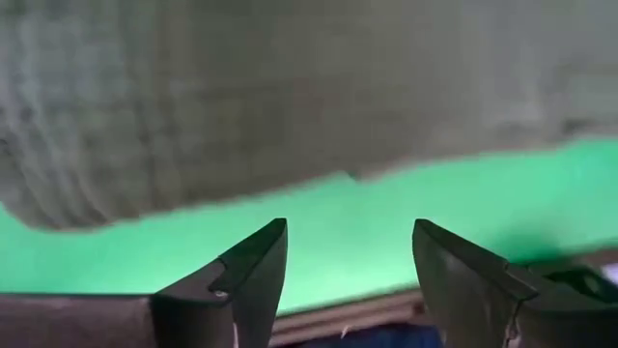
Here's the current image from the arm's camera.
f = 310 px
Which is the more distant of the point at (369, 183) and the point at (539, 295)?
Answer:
The point at (369, 183)
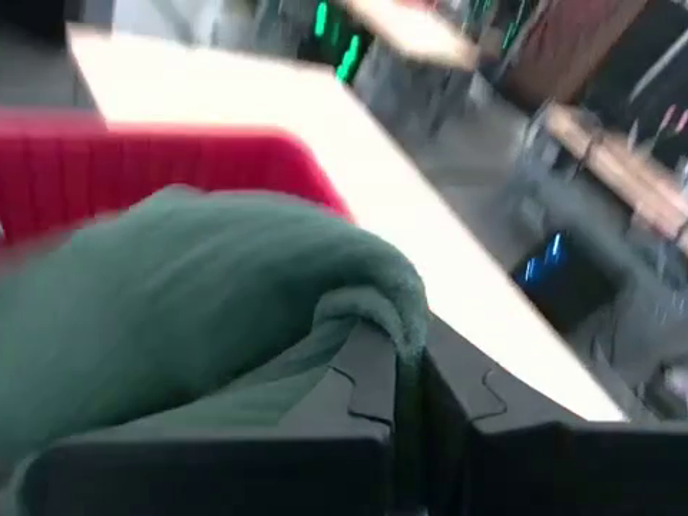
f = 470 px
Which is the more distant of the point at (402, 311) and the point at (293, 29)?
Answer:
The point at (293, 29)
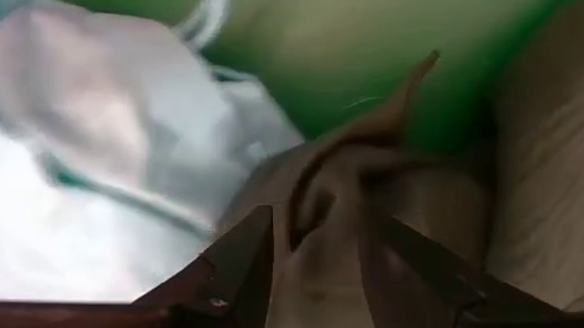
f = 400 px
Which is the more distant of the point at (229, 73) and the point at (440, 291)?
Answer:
The point at (229, 73)
